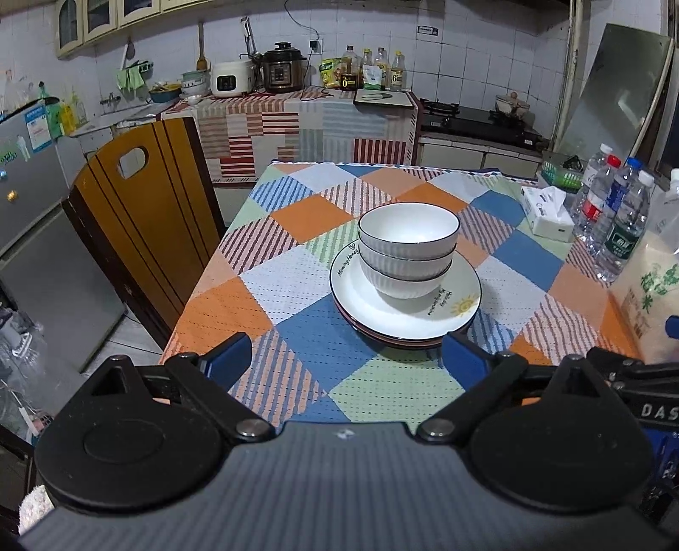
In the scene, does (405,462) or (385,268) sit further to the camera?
(385,268)

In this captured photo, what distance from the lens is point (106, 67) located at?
4.916 feet

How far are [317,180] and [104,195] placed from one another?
0.471 meters

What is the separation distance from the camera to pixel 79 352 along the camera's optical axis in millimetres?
1010

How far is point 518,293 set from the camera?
1.494 feet

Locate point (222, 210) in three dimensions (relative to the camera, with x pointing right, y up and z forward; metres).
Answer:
(-0.709, 0.299, 1.751)

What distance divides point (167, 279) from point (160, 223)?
13.0cm

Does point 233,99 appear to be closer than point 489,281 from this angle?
No

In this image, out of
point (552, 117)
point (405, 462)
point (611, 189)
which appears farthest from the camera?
point (552, 117)

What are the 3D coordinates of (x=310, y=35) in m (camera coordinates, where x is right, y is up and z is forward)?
(-0.193, 1.298, 1.474)

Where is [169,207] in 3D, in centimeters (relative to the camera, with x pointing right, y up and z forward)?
(-40.0, 12.4, 64.5)

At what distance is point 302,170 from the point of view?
768mm

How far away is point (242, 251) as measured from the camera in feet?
1.721

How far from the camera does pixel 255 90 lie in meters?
1.578

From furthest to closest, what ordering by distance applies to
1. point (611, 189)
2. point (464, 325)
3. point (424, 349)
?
point (611, 189) > point (424, 349) > point (464, 325)

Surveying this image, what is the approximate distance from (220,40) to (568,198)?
6.440ft

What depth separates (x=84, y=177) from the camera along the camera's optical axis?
39.8 cm

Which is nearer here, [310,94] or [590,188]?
[590,188]

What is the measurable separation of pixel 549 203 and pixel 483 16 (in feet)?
5.013

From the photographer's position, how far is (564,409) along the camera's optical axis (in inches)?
2.19

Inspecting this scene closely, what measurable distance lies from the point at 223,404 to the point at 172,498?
0.034m

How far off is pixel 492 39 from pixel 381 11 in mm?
674

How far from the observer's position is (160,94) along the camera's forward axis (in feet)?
4.905
